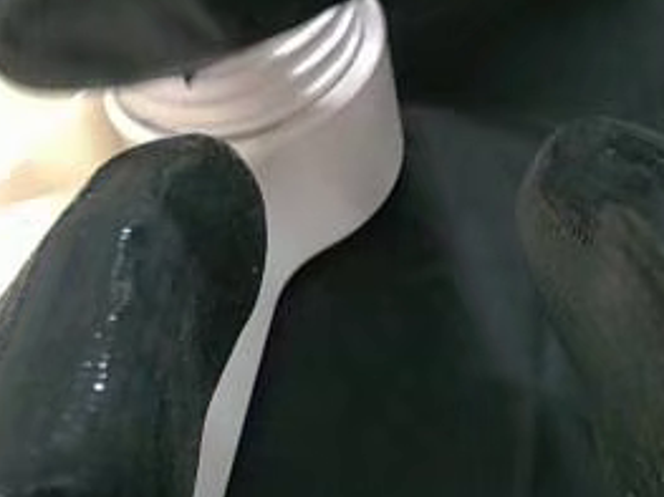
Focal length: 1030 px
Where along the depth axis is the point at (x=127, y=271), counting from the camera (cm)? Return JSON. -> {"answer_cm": 7.1}
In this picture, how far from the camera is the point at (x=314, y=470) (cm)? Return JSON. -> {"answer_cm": 19.8}
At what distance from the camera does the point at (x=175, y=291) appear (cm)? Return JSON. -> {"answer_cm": 7.4}
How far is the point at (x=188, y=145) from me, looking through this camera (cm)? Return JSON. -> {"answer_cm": 9.5}
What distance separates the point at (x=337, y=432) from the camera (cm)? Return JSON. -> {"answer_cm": 20.3}
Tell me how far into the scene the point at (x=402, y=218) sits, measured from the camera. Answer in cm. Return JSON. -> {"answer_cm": 23.4}
